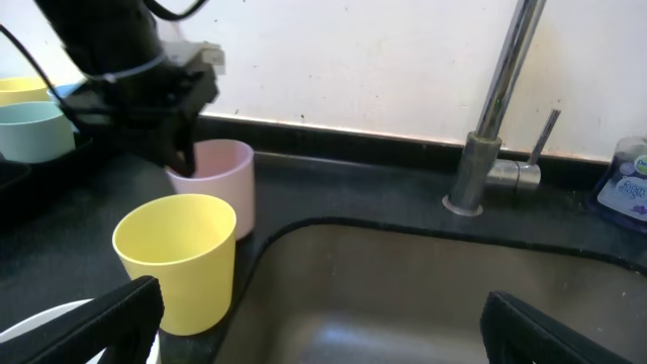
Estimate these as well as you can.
Operator: Estimate how far from the lens the surface at (179, 88) is. Measure in cm.
Robot: 25.2 centimeters
Operator: checking depth order, the surface at (593, 293) or the surface at (442, 160) nearer the camera?
Robot: the surface at (593, 293)
Operator: How far does the surface at (479, 287) lie from the point of view of this shot (cm)?
Robot: 34.1 centimeters
Operator: For this image, determine the depth of the surface at (360, 222). Measure in cm.
Robot: 37.0 centimeters
